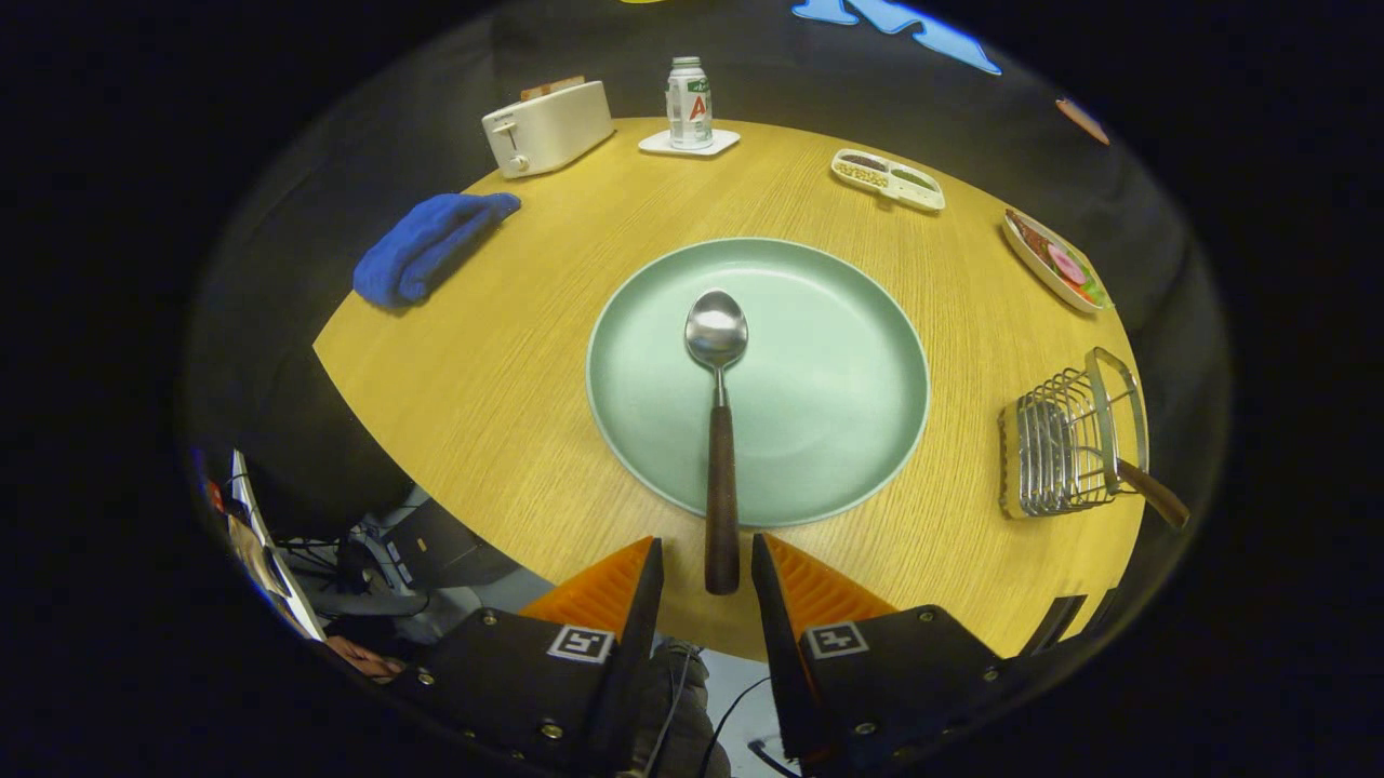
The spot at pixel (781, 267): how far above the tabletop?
approximately 1.7 centimeters
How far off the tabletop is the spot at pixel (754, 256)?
approximately 2.3 centimeters
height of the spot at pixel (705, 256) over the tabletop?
approximately 2.7 centimeters
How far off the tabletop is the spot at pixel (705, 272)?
approximately 1.8 centimeters
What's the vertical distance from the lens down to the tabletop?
approximately 18.4 centimeters
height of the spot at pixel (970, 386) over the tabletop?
approximately 0.0 centimeters
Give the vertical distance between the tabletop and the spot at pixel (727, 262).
approximately 2.1 centimeters
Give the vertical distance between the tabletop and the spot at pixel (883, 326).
approximately 1.5 centimeters
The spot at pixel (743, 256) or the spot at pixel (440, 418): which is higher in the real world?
the spot at pixel (743, 256)
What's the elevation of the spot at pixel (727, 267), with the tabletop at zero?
approximately 1.8 centimeters
